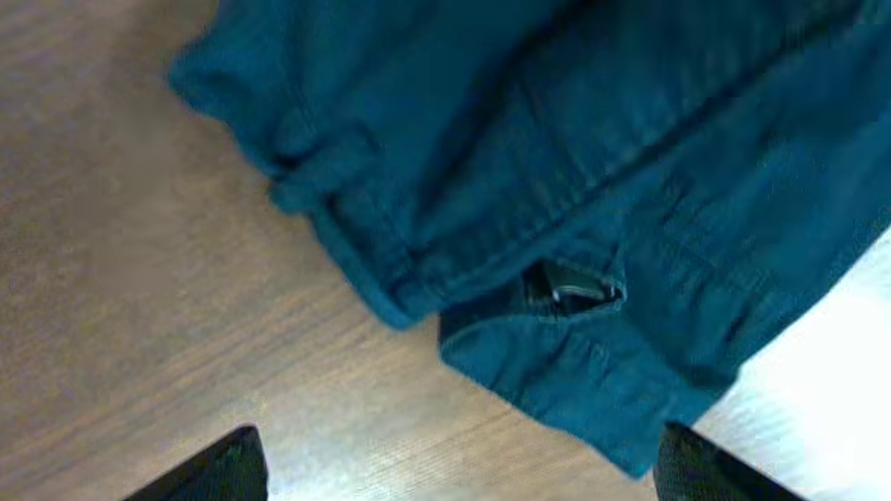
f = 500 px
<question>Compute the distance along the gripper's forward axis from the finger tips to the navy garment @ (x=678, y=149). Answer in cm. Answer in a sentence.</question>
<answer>Looking down the gripper's axis, the fingertips are behind the navy garment @ (x=678, y=149) by 13.9 centimeters.</answer>
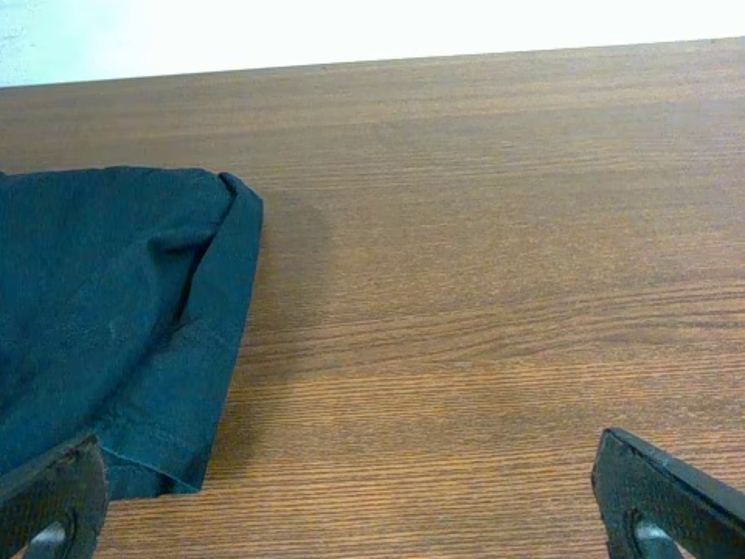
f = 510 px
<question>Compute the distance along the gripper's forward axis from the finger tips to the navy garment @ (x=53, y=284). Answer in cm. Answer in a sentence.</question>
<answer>Looking down the gripper's axis, the fingertips are behind the navy garment @ (x=53, y=284) by 17.2 centimeters.</answer>
